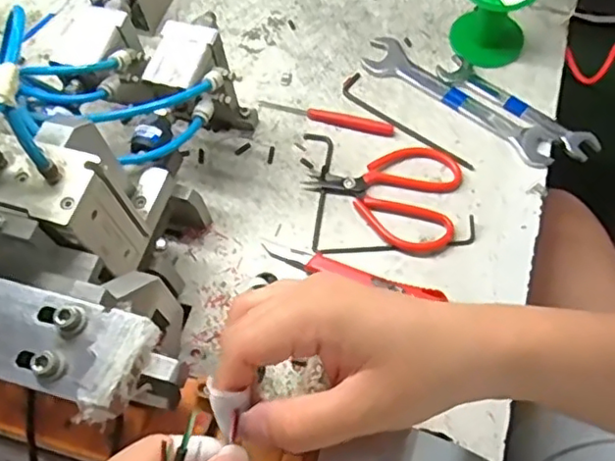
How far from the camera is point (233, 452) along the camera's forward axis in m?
0.250

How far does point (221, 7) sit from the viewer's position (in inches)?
24.33

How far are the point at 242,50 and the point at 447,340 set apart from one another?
427 mm

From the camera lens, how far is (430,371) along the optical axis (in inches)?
9.73

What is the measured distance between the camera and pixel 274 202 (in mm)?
516

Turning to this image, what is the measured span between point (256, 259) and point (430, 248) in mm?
140

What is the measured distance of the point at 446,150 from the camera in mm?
524

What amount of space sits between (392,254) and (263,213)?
0.371ft

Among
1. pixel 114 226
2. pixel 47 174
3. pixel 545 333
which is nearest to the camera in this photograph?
pixel 545 333

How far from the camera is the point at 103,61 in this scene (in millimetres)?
460

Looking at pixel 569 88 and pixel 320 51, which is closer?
pixel 320 51

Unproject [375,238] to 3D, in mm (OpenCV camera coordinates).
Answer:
(55, 7, 492)

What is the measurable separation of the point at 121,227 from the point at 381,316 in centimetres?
18.5

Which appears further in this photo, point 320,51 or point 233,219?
point 320,51

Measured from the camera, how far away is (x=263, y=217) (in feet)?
1.673

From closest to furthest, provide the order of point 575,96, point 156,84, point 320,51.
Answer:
1. point 156,84
2. point 320,51
3. point 575,96

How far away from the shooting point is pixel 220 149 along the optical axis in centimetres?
54.4

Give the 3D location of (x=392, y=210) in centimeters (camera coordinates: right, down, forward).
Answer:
(7.1, -1.7, 50.4)

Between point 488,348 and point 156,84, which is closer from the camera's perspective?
point 488,348

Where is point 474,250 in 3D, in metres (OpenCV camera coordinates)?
(0.133, 0.016, 0.485)

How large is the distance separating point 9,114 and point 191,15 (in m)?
0.361

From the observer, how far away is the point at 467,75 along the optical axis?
0.557m

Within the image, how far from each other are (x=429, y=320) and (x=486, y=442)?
215 mm
